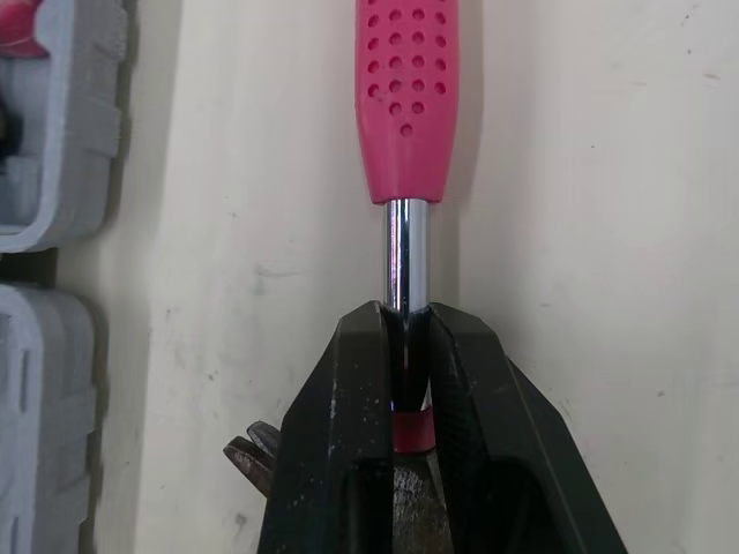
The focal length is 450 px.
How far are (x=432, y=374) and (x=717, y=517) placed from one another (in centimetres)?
6.6

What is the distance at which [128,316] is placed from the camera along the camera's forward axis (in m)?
0.123

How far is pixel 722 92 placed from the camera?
0.291 ft

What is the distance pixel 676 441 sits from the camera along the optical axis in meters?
0.093

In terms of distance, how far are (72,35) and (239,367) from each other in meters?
0.091

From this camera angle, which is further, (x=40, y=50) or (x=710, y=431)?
(x=40, y=50)

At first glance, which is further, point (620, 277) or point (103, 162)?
point (103, 162)

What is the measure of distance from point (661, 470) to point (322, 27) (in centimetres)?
12.5

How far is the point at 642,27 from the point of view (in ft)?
0.301

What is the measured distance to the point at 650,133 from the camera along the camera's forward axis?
0.302 feet

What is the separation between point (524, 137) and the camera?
0.319ft

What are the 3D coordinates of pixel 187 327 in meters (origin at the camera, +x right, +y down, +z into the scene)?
(-0.048, 0.012, 0.119)

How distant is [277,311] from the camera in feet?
0.371

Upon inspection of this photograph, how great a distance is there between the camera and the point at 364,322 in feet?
0.278

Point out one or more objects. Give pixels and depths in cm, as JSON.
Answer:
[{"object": "hammer", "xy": [407, 94], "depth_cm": 9.1}]

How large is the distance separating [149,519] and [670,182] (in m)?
0.154

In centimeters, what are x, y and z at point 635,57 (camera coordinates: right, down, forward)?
(5.5, -4.7, 9.2)

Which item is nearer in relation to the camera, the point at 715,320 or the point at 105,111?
the point at 715,320
